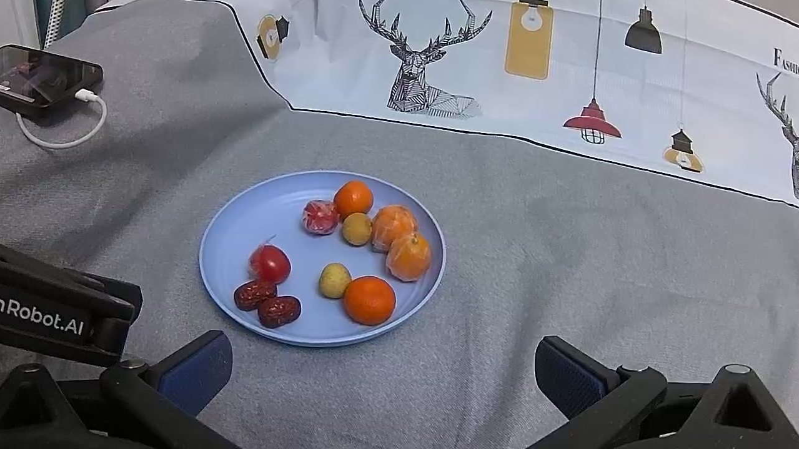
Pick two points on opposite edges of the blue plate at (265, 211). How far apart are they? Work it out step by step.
Real size ≈ 19.6 cm
Edge pixels: (199, 258), (445, 258)
Size in pixels = 445 - 199 = 246 px
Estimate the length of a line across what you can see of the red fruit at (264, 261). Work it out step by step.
Real size ≈ 3.4 cm
Edge pixels: (249, 257), (290, 270)
Size in pixels = sqrt((290 - 249)^2 + (270 - 257)^2) = 43 px
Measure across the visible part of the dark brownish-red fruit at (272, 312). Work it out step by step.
Real size ≈ 3.2 cm
Edge pixels: (258, 317), (300, 303)
Size in pixels = sqrt((300 - 258)^2 + (317 - 303)^2) = 44 px
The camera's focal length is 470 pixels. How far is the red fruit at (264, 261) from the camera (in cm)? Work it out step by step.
Distance from the camera = focal length * real size / size in pixels = 470 * 3.4 / 43 = 37.2 cm
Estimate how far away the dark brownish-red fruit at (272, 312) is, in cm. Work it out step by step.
Distance from the camera = focal length * real size / size in pixels = 470 * 3.2 / 44 = 34.2 cm
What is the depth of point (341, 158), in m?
0.51
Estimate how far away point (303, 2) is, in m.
0.62
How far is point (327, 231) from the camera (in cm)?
40.2
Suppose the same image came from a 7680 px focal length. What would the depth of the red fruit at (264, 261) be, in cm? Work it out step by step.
Distance from the camera = focal length * real size / size in pixels = 7680 * 3.4 / 43 = 607.3 cm
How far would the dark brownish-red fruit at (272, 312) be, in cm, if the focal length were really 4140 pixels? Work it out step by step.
Distance from the camera = focal length * real size / size in pixels = 4140 * 3.2 / 44 = 301.1 cm
